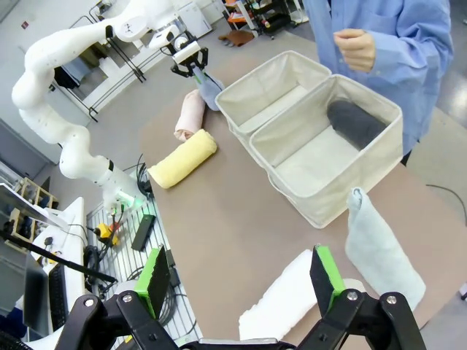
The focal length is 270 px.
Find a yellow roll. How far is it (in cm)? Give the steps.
Position in the image: (171, 170)
Edge pixels: (156, 181), (212, 137)
Size in the image = √((212 − 156)² + (181 − 137)²) = 71 px
Physical size ≈ 21.6 cm
Distance = focal length × physical size / size in the image = 270 × 21.6 / 71 = 82.1 cm
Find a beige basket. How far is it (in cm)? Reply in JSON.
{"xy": [311, 165], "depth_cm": 63.5}
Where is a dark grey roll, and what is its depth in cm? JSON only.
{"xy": [351, 122], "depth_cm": 56.1}
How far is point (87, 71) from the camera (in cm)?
369.5
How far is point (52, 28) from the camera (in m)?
2.828
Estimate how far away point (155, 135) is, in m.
1.046
